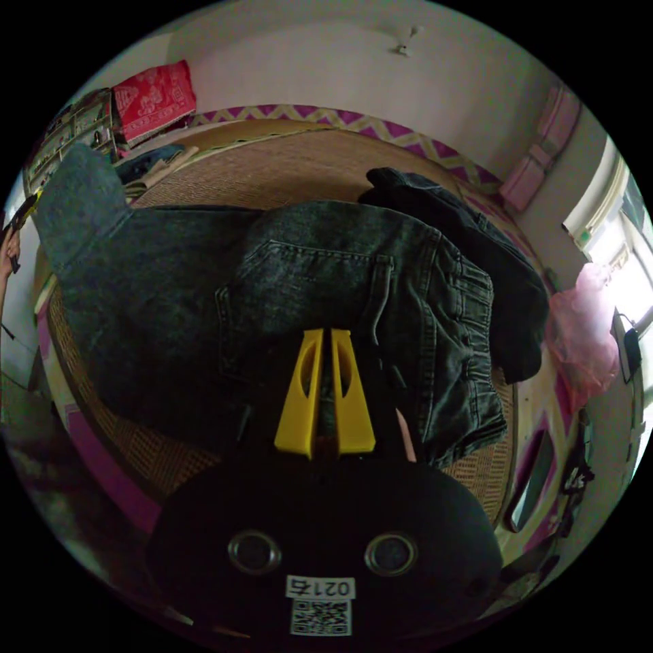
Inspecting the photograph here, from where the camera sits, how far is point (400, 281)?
254 millimetres

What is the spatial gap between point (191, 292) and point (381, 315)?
26.9 centimetres

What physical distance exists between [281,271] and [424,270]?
0.209 meters

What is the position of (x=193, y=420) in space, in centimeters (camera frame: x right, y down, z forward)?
(-15.0, 10.2, 17.5)

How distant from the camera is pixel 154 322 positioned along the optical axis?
0.680 feet

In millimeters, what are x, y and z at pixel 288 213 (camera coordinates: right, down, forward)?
(-61, -193, 277)

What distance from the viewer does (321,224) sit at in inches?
10.70

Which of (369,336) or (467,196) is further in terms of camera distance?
(467,196)

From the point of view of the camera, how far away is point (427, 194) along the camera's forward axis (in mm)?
270

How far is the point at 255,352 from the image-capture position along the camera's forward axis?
21.6cm

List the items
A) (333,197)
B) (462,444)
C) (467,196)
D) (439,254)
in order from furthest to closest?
(467,196)
(333,197)
(439,254)
(462,444)

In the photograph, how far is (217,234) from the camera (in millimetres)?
292

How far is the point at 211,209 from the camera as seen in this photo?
1.052 ft

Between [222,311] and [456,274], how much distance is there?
1.115 feet

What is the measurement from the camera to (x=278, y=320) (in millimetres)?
230

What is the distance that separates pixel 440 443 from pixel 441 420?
2.8 cm

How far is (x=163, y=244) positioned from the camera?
267 millimetres

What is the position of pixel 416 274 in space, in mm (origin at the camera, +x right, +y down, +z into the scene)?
(136, -85, 259)

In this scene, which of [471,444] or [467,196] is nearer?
[471,444]

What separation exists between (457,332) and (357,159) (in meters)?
0.933

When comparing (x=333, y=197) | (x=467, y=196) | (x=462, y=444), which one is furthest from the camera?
(x=467, y=196)

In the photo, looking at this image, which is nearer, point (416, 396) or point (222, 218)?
point (416, 396)

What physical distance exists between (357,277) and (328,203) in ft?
0.466
